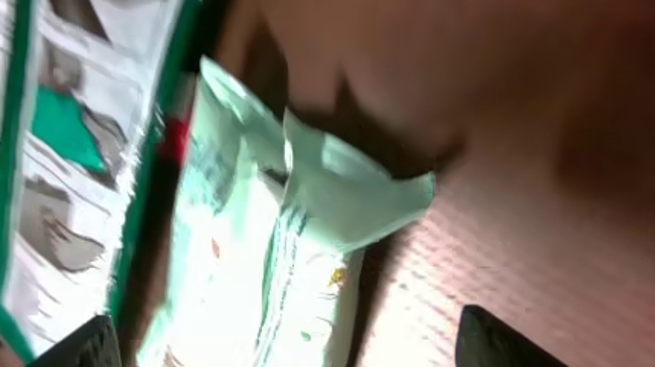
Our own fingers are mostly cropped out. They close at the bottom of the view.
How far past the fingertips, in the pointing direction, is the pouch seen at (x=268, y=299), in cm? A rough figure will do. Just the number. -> 4
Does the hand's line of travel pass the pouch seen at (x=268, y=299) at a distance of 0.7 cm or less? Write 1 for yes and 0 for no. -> 0
